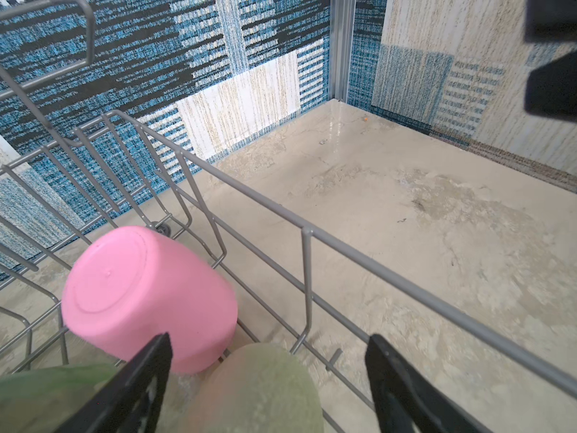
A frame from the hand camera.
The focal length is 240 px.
The length of the opaque pink tumbler at pixel x=142, y=289 is what?
The longest visible dimension of the opaque pink tumbler at pixel x=142, y=289 is 4.6 inches.
